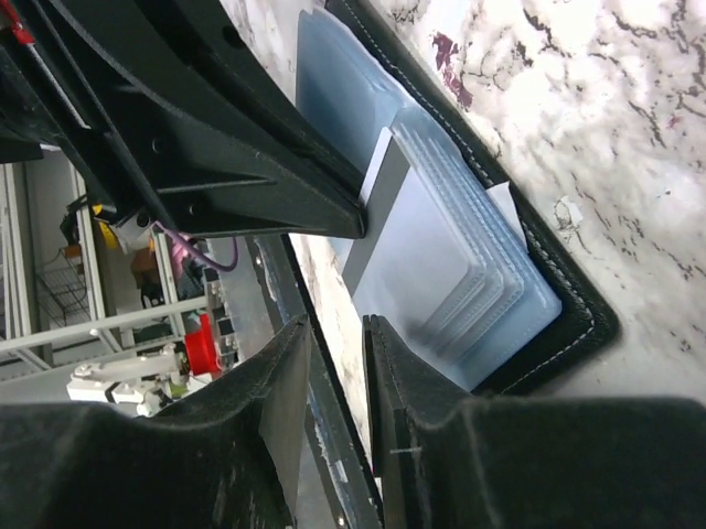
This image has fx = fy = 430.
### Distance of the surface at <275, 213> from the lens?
16.5 cm.

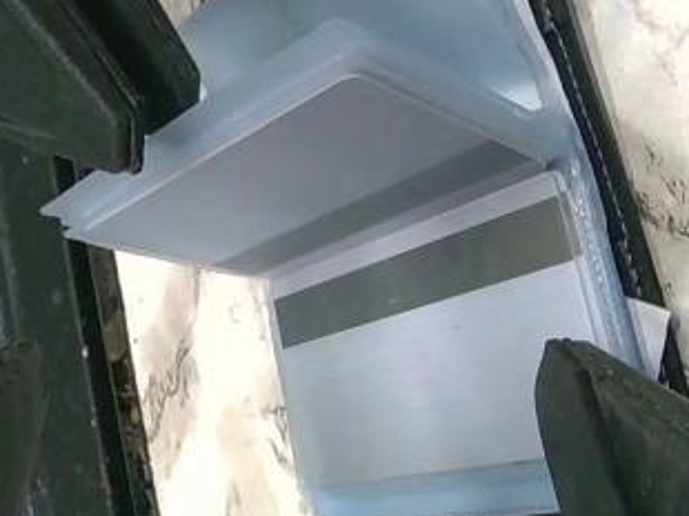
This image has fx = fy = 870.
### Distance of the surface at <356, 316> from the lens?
20.3 cm.

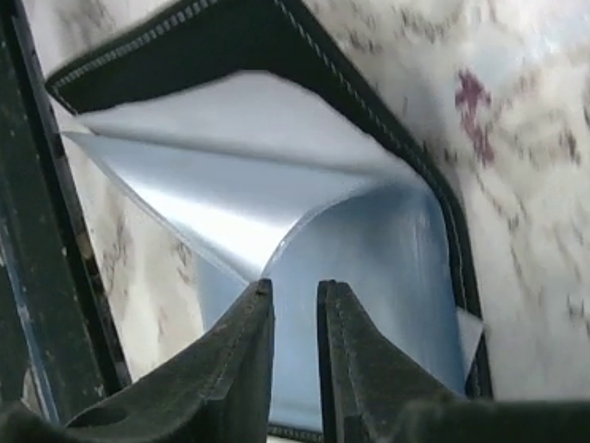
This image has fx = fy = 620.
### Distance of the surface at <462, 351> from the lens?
17.1 cm.

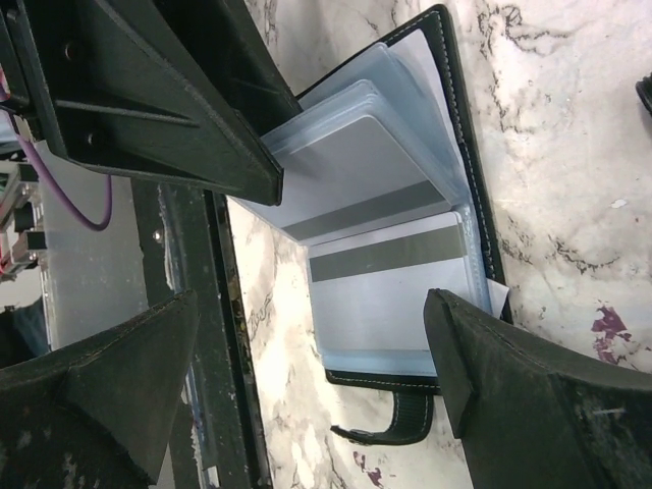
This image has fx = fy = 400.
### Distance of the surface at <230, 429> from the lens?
30.1 cm.

